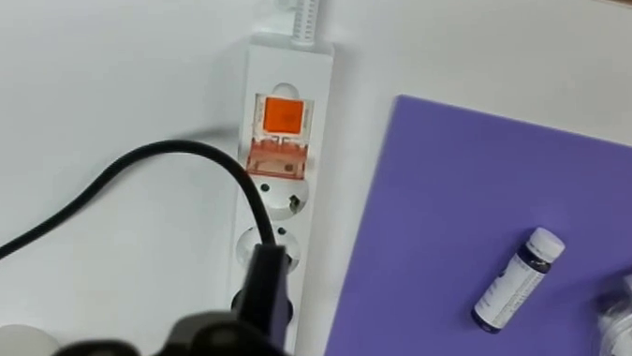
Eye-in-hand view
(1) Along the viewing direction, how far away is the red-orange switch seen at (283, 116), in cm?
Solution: 39.7 centimetres.
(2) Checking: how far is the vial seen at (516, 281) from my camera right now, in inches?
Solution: It's roughly 18.0 inches from the lens.
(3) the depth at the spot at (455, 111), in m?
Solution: 0.430 metres, roughly.
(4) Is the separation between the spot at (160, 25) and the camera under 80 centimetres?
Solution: yes
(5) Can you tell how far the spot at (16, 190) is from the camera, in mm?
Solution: Its depth is about 457 millimetres.
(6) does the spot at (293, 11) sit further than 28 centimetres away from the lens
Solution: yes
